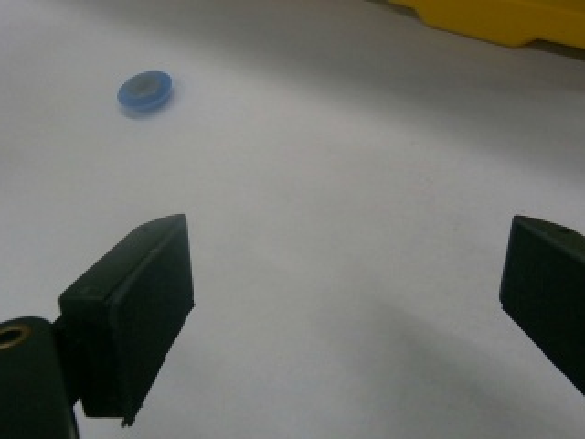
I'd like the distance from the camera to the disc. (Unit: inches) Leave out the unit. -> 8.3
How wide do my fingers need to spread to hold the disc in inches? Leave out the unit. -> 1.2
